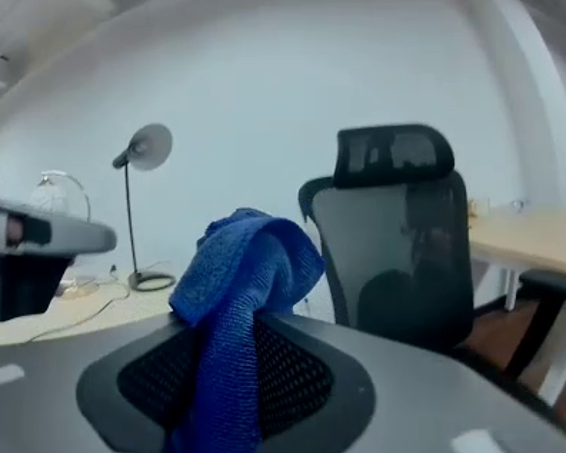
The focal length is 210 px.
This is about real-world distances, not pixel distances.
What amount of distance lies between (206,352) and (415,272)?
0.543 metres

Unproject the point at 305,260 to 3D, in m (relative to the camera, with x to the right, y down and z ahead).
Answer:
(0.013, 0.020, 0.127)

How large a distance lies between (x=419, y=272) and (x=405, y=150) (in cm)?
29.2

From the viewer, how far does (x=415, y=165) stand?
503 millimetres

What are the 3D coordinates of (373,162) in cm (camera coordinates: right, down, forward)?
(22.0, -14.9, 50.1)

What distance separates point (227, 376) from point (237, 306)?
0.036m

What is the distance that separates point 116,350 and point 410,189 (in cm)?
61.2

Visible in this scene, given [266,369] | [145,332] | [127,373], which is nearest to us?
[127,373]

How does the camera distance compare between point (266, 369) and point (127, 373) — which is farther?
point (266, 369)

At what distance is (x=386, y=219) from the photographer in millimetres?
518

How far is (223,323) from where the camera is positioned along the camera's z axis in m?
0.095

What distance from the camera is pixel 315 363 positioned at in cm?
6.9

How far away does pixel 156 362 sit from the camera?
6.3cm

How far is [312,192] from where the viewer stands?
1.737 ft

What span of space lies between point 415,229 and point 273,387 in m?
0.540

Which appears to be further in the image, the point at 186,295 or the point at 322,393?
the point at 186,295

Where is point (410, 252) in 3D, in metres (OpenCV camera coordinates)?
(0.311, 0.064, 0.507)

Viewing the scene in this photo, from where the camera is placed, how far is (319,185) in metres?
0.528

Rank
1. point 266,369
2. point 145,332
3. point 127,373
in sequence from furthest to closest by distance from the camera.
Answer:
1. point 266,369
2. point 145,332
3. point 127,373

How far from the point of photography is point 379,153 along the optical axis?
0.499 metres

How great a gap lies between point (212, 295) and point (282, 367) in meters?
0.044

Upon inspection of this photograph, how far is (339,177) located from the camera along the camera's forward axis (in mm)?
506
